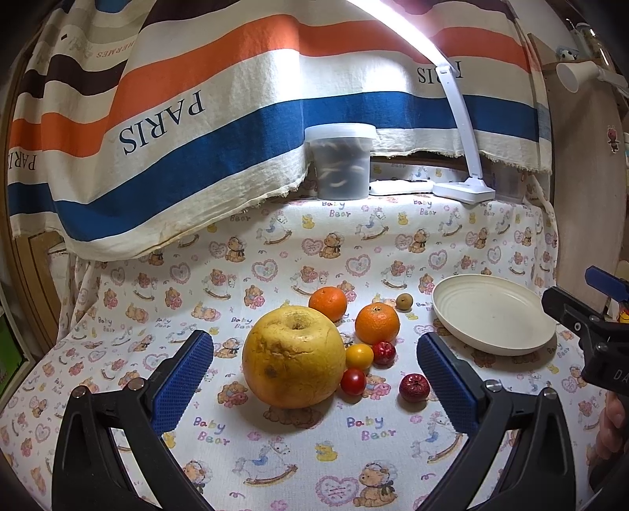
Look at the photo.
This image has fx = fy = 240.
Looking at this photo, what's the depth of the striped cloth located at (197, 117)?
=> Around 23.1 centimeters.
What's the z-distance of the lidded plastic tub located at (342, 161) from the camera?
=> Around 30.3 centimeters.
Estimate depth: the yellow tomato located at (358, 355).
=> Around 21.3 centimeters.
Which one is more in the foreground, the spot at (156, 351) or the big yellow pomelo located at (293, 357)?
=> The big yellow pomelo located at (293, 357).
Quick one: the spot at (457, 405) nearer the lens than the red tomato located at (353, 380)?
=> Yes.
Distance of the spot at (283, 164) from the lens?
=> Around 27.4 centimeters.
